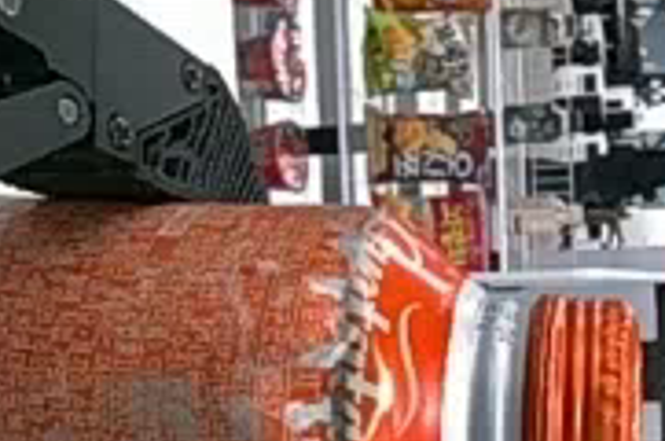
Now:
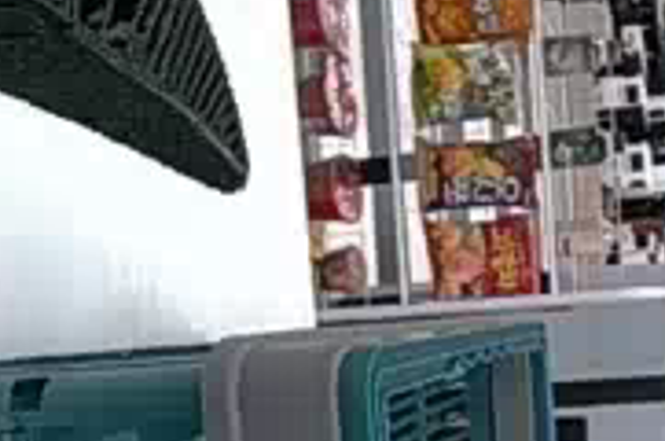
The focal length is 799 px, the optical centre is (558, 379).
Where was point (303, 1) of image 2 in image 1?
out of view
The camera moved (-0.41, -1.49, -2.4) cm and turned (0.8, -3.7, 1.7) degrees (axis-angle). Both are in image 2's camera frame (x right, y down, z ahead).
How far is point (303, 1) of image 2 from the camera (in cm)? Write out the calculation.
Same point in image 1: out of view, so can't triangulate
Depth ≈ 152.1 cm
